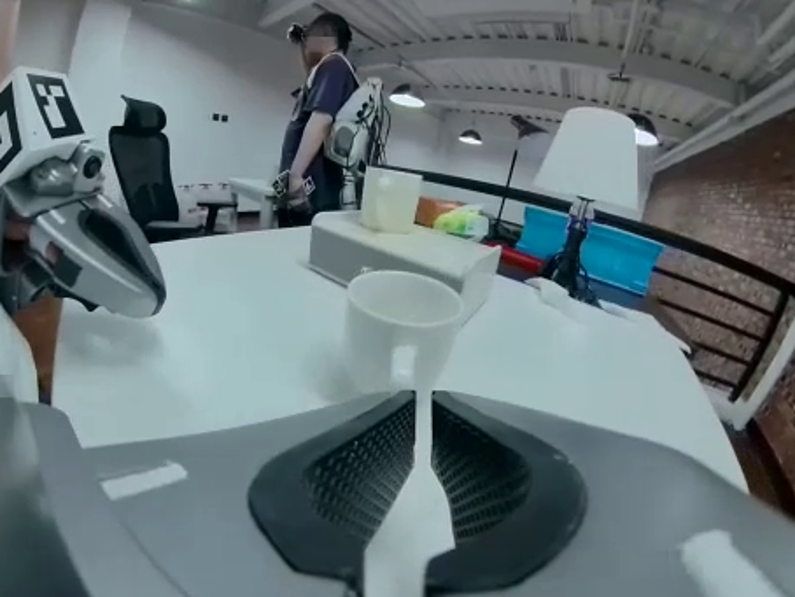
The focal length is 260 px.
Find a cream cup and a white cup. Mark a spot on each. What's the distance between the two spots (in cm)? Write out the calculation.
Cream cup: at (387, 198), depth ~ 35.7 cm
White cup: at (403, 328), depth ~ 14.2 cm
Offset across the image ~ 12.9 cm
Depth offset = 35.7 - 14.2 = 21.5 cm
Total distance = sqrt(offset across the image**2 + depth offset**2) = sqrt(12.9**2 + 21.5**2) = 25.1 cm
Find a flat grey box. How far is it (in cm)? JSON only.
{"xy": [415, 254], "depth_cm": 29.6}
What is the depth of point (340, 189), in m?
1.117
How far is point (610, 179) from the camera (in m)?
0.387
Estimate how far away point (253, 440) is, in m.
0.134
